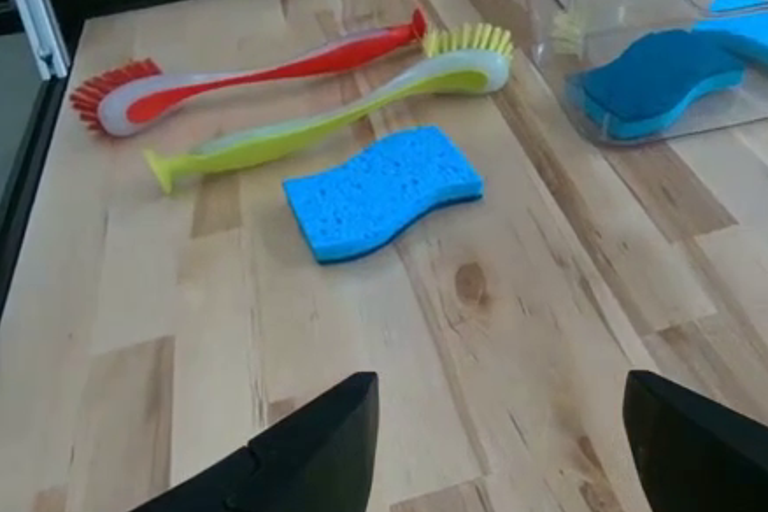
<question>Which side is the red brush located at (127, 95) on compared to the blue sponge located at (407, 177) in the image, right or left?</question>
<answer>left</answer>
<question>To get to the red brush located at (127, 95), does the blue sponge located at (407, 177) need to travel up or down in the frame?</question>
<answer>up</answer>
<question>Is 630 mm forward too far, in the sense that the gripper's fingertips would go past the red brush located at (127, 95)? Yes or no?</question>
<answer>Yes.</answer>
